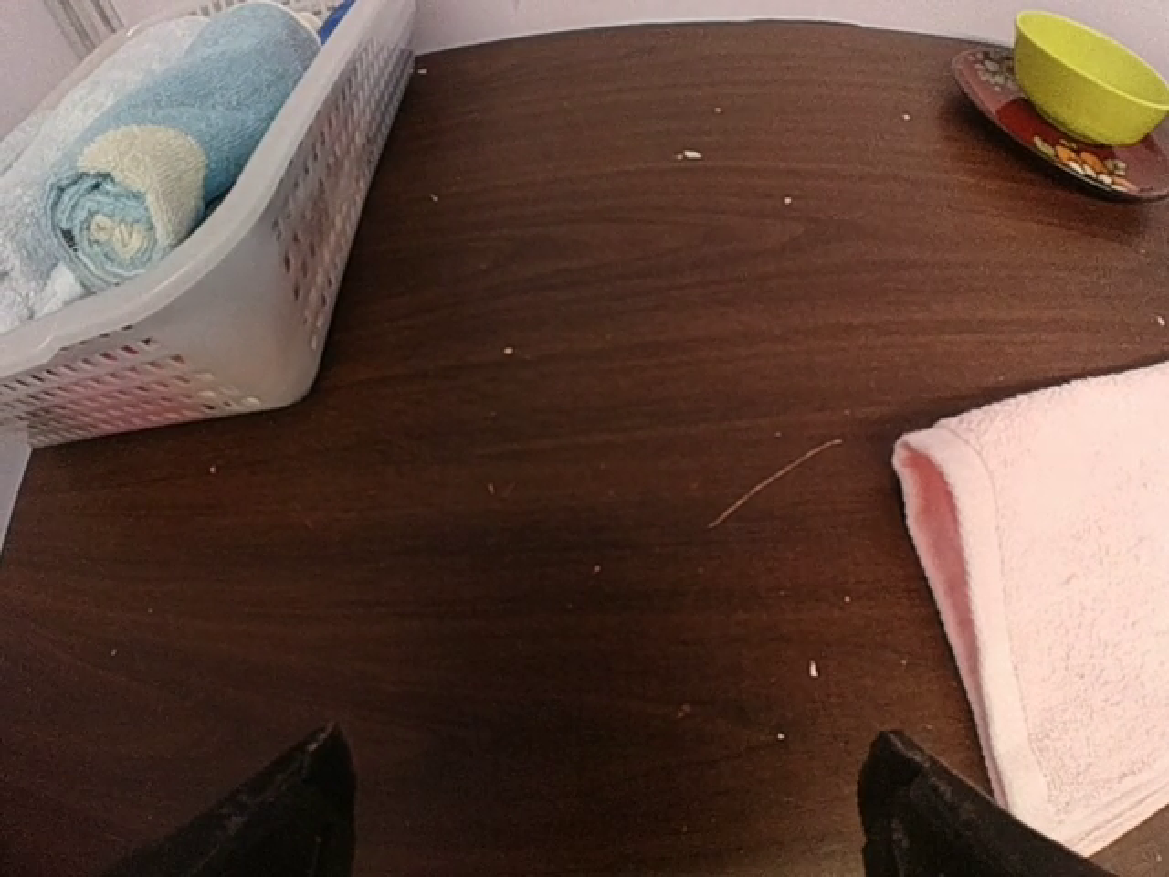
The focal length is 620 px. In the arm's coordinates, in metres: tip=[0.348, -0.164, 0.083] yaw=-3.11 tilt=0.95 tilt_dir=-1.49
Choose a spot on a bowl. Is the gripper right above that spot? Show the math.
Bowl: at (1085, 108)
Spot straight below the gripper: (624, 776)
Gap right in the image ~ 0.270 m
Gap up in the image ~ 0.287 m
Image right, in the arm's axes = (cos(yaw), sin(yaw)) = (cos(-3.11), sin(-3.11)) = (-1.000, -0.032)
Image up, in the arm's axes = (-sin(yaw), cos(yaw)) = (0.032, -1.000)
Move = gap right * image right + gap up * image up = 0.270 * (-1.000, -0.032) + 0.287 * (0.032, -1.000) = (-0.261, -0.296) m
New position = tip + move = (0.348, -0.164) + (-0.261, -0.296) = (0.087, -0.460) m
Length of the move = sqrt((-0.261)**2 + (-0.296)**2) = 0.395 m
Lined up (within 0.02 m)? 0.395 >= 0.02, so no
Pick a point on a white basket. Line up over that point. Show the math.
White basket: at (216, 333)
Spot straight below the gripper: (624, 776)
Gap right in the image ~ -0.118 m
Gap up in the image ~ 0.110 m
Image right, in the arm's axes = (cos(yaw), sin(yaw)) = (cos(-3.11), sin(-3.11)) = (-1.000, -0.032)
Image up, in the arm's axes = (-sin(yaw), cos(yaw)) = (0.032, -1.000)
Move = gap right * image right + gap up * image up = -0.118 * (-1.000, -0.032) + 0.110 * (0.032, -1.000) = (0.122, -0.106) m
New position = tip + move = (0.348, -0.164) + (0.122, -0.106) = (0.470, -0.270) m
Length of the move = sqrt(0.122**2 + (-0.106)**2) = 0.162 m
Lined up before the move (within 0.02 m)? 0.162 >= 0.02, so no
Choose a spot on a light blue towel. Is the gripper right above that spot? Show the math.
Light blue towel: at (132, 190)
Spot straight below the gripper: (624, 776)
Gap right in the image ~ -0.122 m
Gap up in the image ~ 0.119 m
Image right, in the arm's axes = (cos(yaw), sin(yaw)) = (cos(-3.11), sin(-3.11)) = (-1.000, -0.032)
Image up, in the arm's axes = (-sin(yaw), cos(yaw)) = (0.032, -1.000)
Move = gap right * image right + gap up * image up = -0.122 * (-1.000, -0.032) + 0.119 * (0.032, -1.000) = (0.126, -0.115) m
New position = tip + move = (0.348, -0.164) + (0.126, -0.115) = (0.474, -0.279) m
Length of the move = sqrt(0.126**2 + (-0.115)**2) = 0.171 m
Lined up (within 0.02 m)? 0.171 >= 0.02, so no
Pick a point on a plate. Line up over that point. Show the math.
Plate: at (996, 86)
Spot straight below the gripper: (624, 776)
Gap right in the image ~ 0.250 m
Gap up in the image ~ 0.353 m
Image right, in the arm's axes = (cos(yaw), sin(yaw)) = (cos(-3.11), sin(-3.11)) = (-1.000, -0.032)
Image up, in the arm's axes = (-sin(yaw), cos(yaw)) = (0.032, -1.000)
Move = gap right * image right + gap up * image up = 0.250 * (-1.000, -0.032) + 0.353 * (0.032, -1.000) = (-0.239, -0.361) m
New position = tip + move = (0.348, -0.164) + (-0.239, -0.361) = (0.109, -0.525) m
Length of the move = sqrt((-0.239)**2 + (-0.361)**2) = 0.433 m
Lined up before the move (within 0.02 m)? 0.433 >= 0.02, so no
